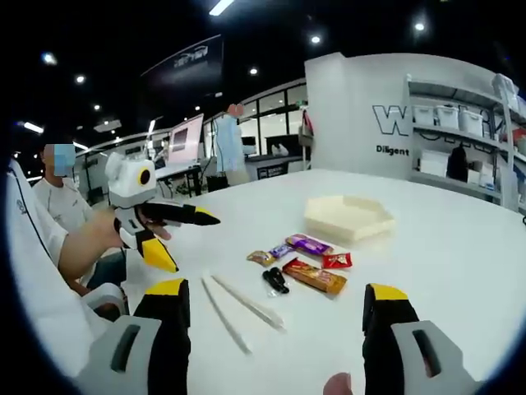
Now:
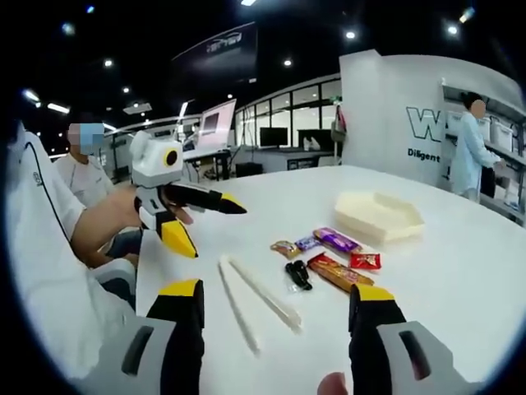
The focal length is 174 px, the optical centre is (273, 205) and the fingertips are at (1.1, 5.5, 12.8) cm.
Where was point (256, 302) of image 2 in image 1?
[240, 309]
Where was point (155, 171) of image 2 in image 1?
[131, 192]
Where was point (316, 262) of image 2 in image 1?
[290, 267]
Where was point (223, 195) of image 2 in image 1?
[197, 208]
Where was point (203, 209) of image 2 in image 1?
[179, 223]
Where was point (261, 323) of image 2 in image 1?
[247, 327]
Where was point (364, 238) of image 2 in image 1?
[335, 239]
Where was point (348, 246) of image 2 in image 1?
[319, 249]
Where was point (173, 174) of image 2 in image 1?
[148, 193]
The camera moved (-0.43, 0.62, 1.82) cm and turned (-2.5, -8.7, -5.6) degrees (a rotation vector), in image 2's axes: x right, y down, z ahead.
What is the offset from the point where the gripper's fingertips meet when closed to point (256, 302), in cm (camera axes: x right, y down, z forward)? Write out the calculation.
Same point in image 1: (240, 309)
Lens distortion: too large to triangulate
Depth by eye ~ 16.1 cm
Right of the camera ~ -1.8 cm
Down from the camera ~ 10.2 cm
Offset = (right, down, depth) - fingertips = (-1.8, 10.2, 16.1) - (1.1, 5.5, 12.8) = (-2.9, 4.7, 3.3) cm
Between the fingers? no
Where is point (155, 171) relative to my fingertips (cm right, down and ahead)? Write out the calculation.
Same point in image 1: (131, 192)
Lens distortion: too large to triangulate
Depth by eye ~ 20.3 cm
Right of the camera ~ -16.8 cm
Down from the camera ~ -4.8 cm
Offset = (right, down, depth) - fingertips = (-16.8, -4.8, 20.3) - (1.1, 5.5, 12.8) = (-17.9, -10.3, 7.5) cm
Between the fingers? no
